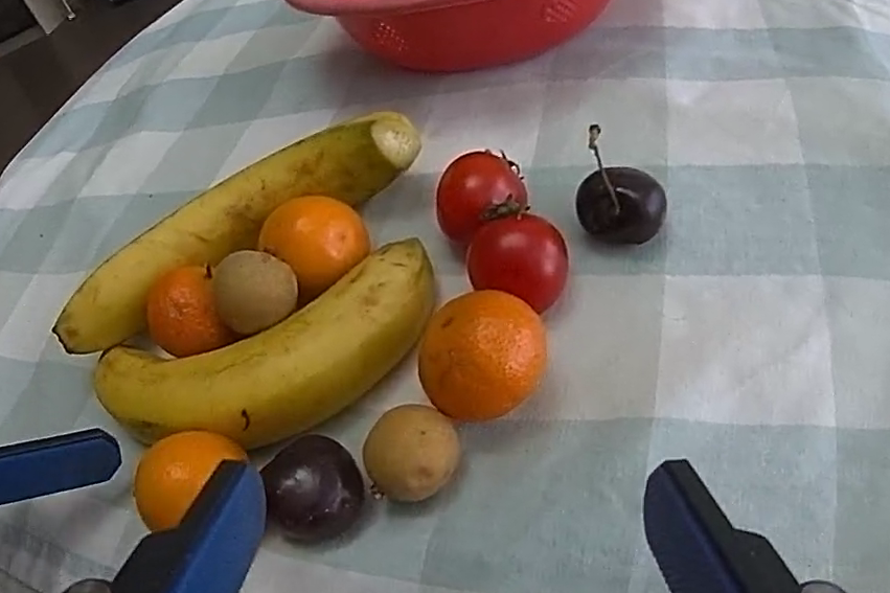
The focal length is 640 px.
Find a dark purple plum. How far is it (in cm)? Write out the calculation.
Location: (314, 484)
Opposite edges: (289, 444), (336, 538)
Apparent size = sqrt((336 - 289)^2 + (538 - 444)^2) = 105 px
Real size: about 2.8 cm
Depth = focal length * real size / apparent size = 640 * 2.8 / 105 = 17.1 cm
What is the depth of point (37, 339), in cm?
26.5
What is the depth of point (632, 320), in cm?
18.7
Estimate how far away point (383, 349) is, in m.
0.188
